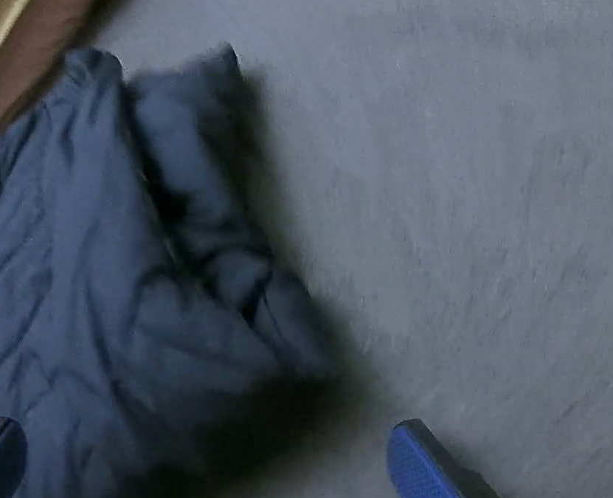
(1) Could you estimate how far pixel column 572, row 143 is from the camera (centimeters)? Roughly is fine.
Solution: 13 cm.
(2) Could you estimate how far pixel column 254, row 9 is from the camera (centimeters)? Roughly is fine.
Solution: 27 cm.
(3) Could you estimate how far pixel column 440, row 6 is from the camera (centimeters)? Roughly is fine.
Solution: 19 cm.
(4) Could you estimate how far pixel column 392, row 182 is from the camera (centimeters)? Roughly is fine.
Solution: 17 cm.
(5) Could you estimate how far pixel column 334, row 53 is from the camera (centimeters)? Roughly is fine.
Solution: 21 cm.
(6) Could you estimate how far pixel column 281, row 230 is from the camera (centimeters)? Roughly is fine.
Solution: 18 cm.
(7) Compute the depth of pixel column 330, row 210 in camera coordinates. Measure in centimeters. Roughly is fine.
Solution: 17 cm.
